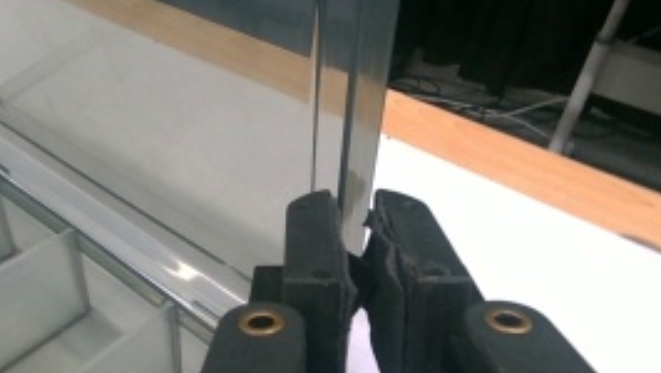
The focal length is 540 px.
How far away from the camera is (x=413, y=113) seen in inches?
16.01

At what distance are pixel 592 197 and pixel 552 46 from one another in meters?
1.74

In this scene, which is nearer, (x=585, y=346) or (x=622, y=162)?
(x=585, y=346)

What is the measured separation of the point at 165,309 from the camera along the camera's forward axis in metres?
0.15

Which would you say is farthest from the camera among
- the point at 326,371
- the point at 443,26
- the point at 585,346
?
the point at 443,26

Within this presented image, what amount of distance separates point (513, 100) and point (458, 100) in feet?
0.69

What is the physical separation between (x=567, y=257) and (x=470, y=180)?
67 mm

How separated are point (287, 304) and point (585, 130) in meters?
1.98

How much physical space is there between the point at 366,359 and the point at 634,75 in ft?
4.96

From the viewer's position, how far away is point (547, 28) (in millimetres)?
1879

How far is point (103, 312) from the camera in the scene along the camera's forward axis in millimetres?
194

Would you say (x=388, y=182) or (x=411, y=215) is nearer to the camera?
(x=411, y=215)

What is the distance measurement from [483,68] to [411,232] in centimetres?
206.4

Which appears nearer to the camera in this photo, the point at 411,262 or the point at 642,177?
the point at 411,262

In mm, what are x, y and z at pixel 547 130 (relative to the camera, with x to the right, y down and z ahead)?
(706, -181, 1793)

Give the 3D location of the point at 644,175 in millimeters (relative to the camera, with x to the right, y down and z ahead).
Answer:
(947, -33, 1665)

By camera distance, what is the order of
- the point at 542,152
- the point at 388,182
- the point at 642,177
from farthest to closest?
1. the point at 642,177
2. the point at 542,152
3. the point at 388,182

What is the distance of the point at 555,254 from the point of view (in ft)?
0.86

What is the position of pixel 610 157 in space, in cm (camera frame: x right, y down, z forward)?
(87.1, -8.8, 172.3)

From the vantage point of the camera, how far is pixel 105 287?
181mm

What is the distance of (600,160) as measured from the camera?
1707 millimetres

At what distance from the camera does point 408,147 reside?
32.4 cm

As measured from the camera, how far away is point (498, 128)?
1.79 meters
